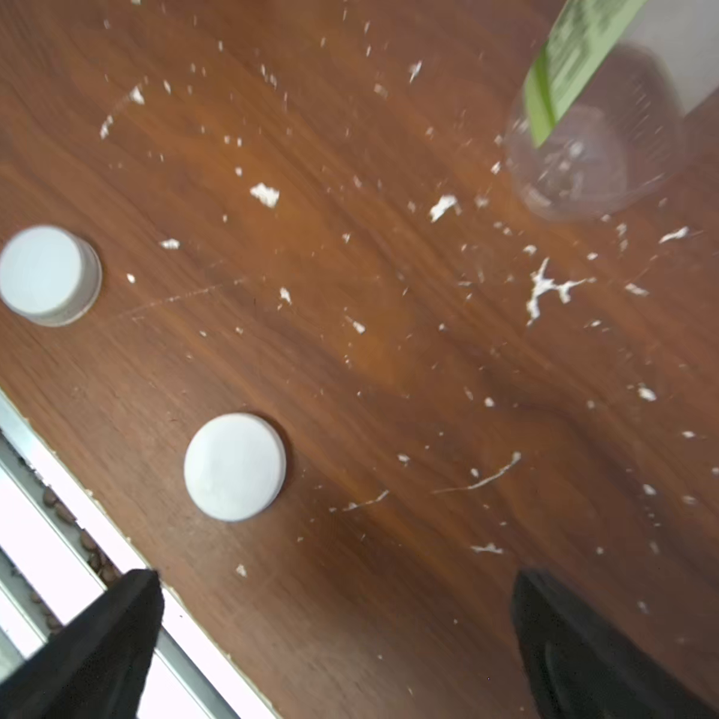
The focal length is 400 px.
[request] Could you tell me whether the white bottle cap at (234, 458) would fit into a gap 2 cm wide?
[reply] No
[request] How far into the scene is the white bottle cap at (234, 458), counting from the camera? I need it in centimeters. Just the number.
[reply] 17.0
